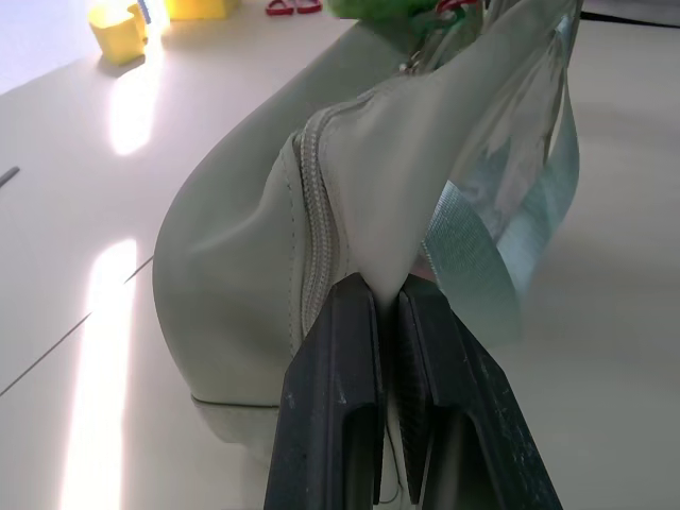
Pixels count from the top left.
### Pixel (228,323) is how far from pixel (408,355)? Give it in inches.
2.7

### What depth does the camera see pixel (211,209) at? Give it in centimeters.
12.3

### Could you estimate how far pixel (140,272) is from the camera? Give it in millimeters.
297

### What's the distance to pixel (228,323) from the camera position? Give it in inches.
4.9

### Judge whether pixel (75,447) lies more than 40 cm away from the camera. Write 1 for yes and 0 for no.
0

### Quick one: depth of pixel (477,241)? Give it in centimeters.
11.6

